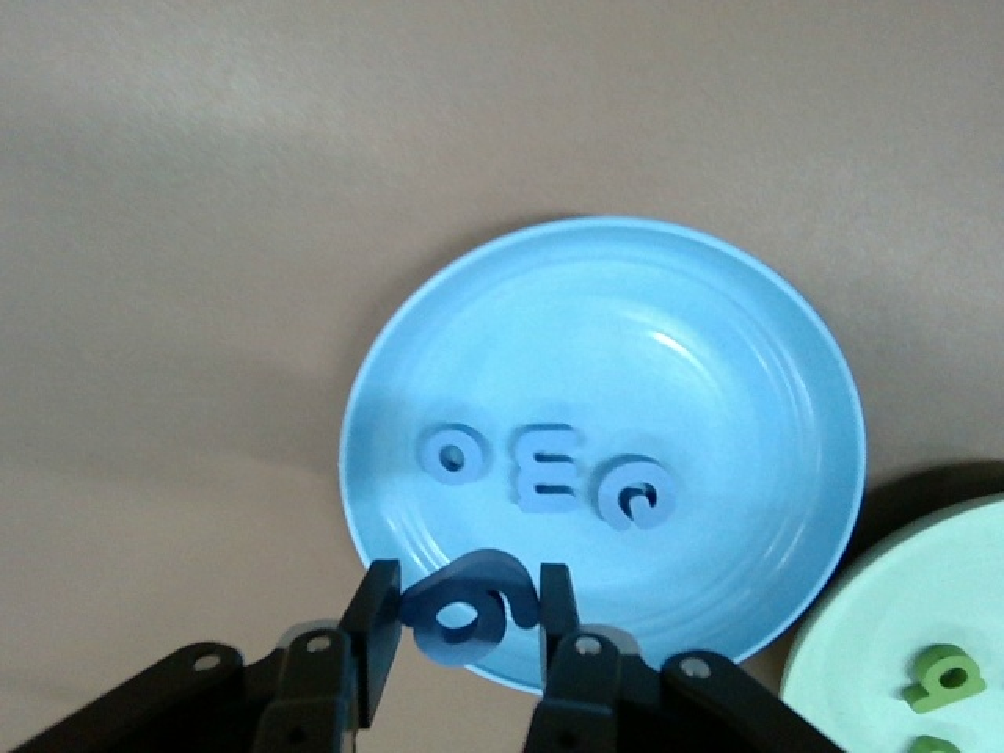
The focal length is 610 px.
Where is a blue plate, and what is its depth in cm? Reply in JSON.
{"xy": [675, 361], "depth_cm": 23.5}
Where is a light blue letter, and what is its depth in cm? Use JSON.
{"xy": [465, 615], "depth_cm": 14.6}
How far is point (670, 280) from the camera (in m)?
0.22
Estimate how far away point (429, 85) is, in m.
0.22
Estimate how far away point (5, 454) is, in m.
0.27
